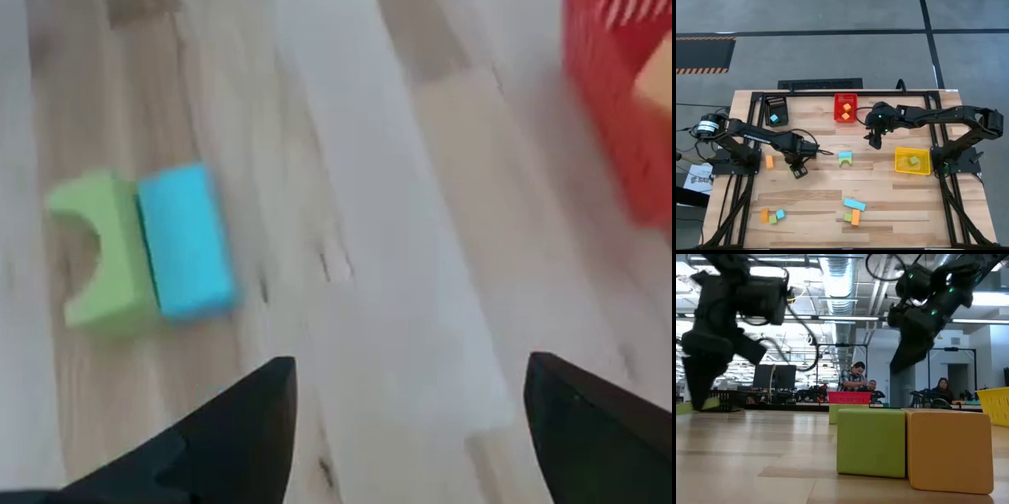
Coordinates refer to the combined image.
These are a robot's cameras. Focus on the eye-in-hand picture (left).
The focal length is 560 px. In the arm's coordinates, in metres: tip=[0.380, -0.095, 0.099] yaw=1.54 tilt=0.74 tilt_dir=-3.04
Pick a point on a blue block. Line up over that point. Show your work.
Blue block: pixel (186, 240)
Where the gripper would land: (422, 436)
Gap right in the picture ≈ -0.090 m
Gap up in the picture ≈ 0.074 m
Picture right, in the arm's axes = (cos(yaw), sin(yaw)) = (cos(1.54), sin(1.54)) = (0.031, 1.000)
Picture up, in the arm's axes = (-sin(yaw), cos(yaw)) = (-1.000, 0.031)
Move = gap right · picture right + gap up · picture up = -0.090 · (0.031, 1.000) + 0.074 · (-1.000, 0.031) = (-0.077, -0.088) m
Target = tip + move = (0.380, -0.095) + (-0.077, -0.088) = (0.303, -0.183) m
Distance to move = √((-0.077)² + (-0.088)²) = 0.117 m
Lined up before moving (within 0.02 m)? 0.117 ≥ 0.02, so no
